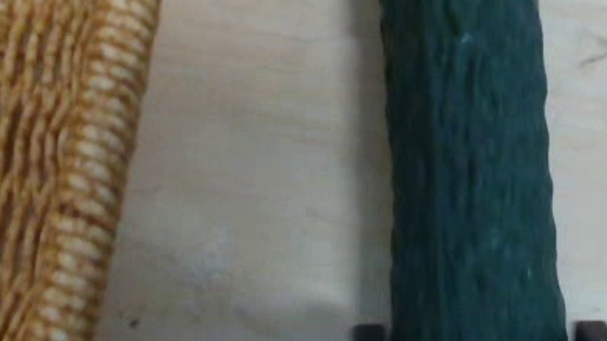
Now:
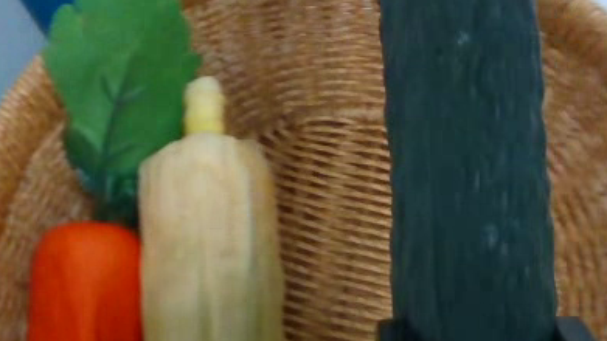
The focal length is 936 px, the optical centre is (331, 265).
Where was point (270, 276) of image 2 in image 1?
out of view
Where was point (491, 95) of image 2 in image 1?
moved
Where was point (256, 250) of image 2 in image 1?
out of view
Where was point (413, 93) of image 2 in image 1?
moved
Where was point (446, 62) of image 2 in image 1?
moved
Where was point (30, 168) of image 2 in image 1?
out of view
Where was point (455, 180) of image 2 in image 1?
moved
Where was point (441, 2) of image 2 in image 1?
moved
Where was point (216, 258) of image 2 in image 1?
out of view
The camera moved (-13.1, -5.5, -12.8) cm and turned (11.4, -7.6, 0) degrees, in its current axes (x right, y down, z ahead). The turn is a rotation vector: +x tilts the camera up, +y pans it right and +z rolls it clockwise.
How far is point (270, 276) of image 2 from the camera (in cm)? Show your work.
Same point in image 1: out of view, so can't triangulate
Depth ≈ 34.2 cm
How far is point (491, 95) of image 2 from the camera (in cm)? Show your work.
Same point in image 1: it moved, so can't triangulate
Depth ≈ 17.3 cm
